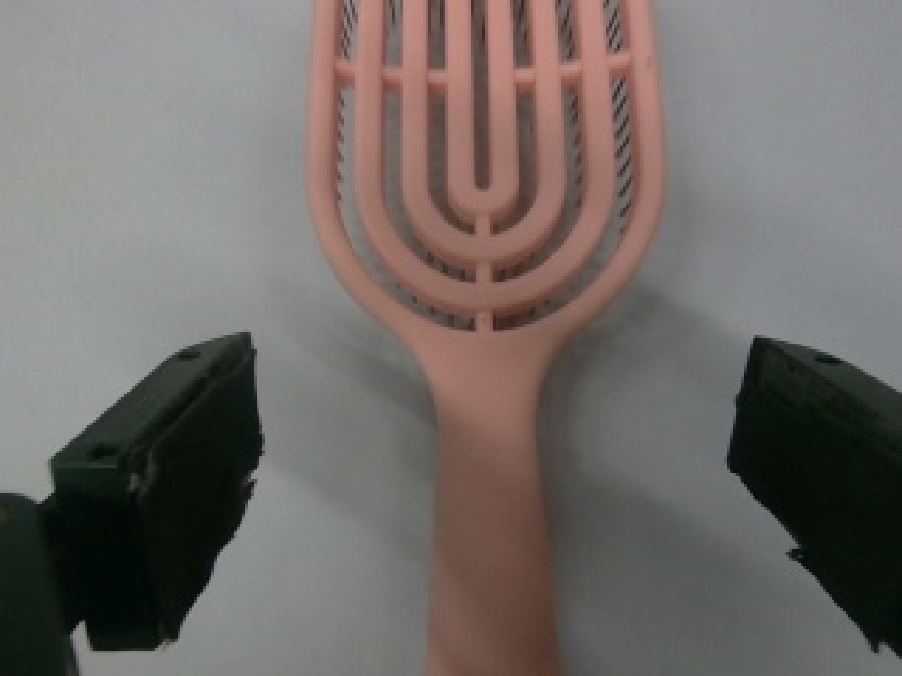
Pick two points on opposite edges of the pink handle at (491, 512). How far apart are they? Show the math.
Real size ~ 2.2 cm
Endpoints: (435, 512), (545, 512)
Apparent size = 545 - 435 = 110 px
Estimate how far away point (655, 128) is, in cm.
12.8
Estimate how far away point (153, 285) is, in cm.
15.9
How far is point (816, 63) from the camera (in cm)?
16.4
